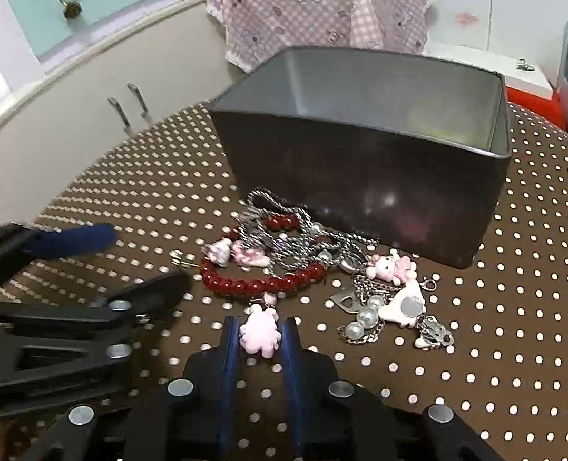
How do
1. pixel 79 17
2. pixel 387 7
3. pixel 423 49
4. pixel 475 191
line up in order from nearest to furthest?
pixel 475 191 < pixel 79 17 < pixel 387 7 < pixel 423 49

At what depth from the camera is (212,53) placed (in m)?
0.902

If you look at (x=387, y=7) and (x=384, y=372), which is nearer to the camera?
(x=384, y=372)

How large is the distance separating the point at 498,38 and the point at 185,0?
1300 mm

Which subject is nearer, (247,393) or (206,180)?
(247,393)

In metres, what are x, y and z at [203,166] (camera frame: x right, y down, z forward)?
(-0.061, -0.049, 0.239)

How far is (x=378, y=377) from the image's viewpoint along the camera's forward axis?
0.120 metres

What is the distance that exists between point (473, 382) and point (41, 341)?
6.48 inches

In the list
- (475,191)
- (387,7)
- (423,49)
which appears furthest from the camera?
(423,49)

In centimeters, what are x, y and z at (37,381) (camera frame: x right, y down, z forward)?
(-7.3, 4.5, 6.9)

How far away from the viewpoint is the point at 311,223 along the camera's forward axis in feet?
0.564

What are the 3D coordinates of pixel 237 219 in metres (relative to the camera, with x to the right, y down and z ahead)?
(-0.027, -0.006, 0.192)

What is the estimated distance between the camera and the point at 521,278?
133 millimetres

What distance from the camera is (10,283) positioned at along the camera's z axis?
0.631 feet

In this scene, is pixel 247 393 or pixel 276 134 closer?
pixel 247 393

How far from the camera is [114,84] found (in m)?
0.661

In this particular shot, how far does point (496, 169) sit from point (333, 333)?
95mm

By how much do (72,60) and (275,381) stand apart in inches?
31.55

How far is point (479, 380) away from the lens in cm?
10.8

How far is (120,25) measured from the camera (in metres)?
0.693

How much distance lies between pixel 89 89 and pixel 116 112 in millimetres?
101

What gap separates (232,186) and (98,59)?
671mm

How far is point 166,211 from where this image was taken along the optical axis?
21.0 centimetres
